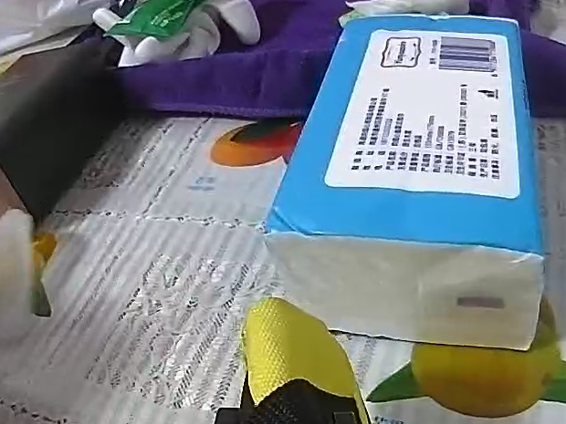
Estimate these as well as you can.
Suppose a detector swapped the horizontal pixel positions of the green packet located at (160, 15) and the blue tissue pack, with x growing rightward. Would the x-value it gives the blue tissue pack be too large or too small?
too small

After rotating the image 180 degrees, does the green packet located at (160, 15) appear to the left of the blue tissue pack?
no

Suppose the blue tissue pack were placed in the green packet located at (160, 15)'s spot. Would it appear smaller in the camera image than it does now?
yes

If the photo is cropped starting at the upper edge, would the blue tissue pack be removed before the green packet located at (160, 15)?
no

